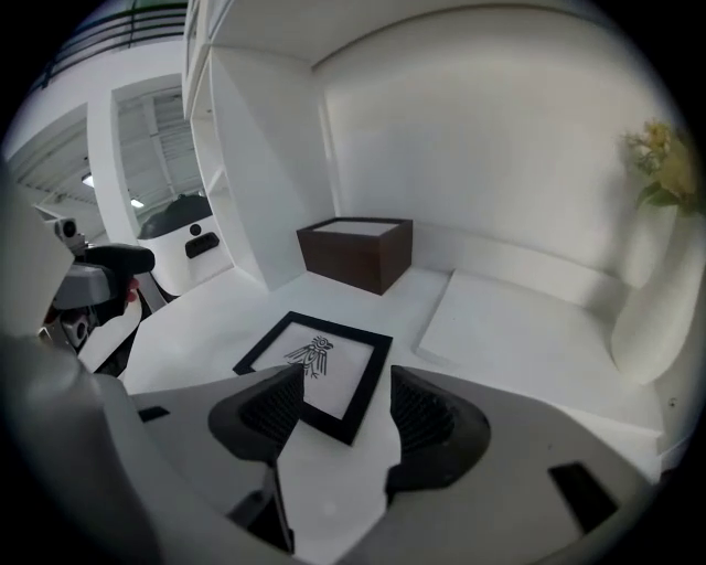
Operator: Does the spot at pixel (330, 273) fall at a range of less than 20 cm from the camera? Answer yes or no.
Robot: No.
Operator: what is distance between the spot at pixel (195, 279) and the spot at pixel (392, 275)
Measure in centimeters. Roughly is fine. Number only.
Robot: 85
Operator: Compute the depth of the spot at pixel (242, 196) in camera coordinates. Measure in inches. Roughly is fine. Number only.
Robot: 9
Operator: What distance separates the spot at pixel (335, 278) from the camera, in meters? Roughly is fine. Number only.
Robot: 0.32
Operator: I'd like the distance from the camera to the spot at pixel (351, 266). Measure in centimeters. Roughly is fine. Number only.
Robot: 28
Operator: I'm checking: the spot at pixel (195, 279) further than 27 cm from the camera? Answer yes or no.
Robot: Yes.
